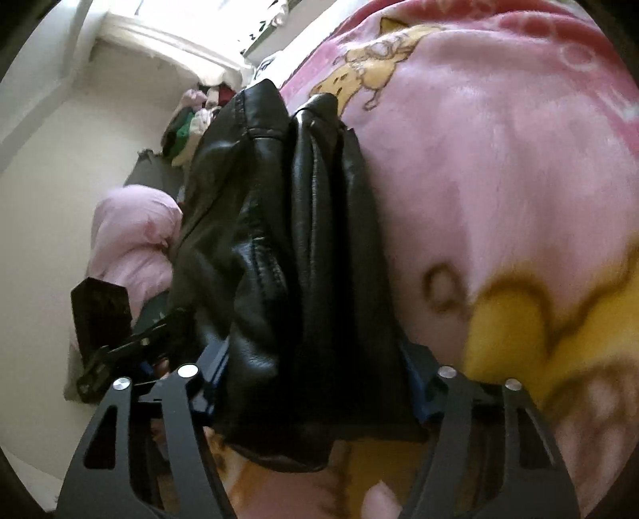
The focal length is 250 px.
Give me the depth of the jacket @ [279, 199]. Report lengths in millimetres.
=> 115 millimetres.
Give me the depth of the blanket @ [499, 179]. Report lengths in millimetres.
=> 90 millimetres.
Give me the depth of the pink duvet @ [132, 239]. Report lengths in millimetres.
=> 759 millimetres.
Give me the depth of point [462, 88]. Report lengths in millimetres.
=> 114 millimetres.
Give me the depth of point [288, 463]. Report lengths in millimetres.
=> 82 millimetres.
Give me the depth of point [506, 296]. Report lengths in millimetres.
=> 78 millimetres.
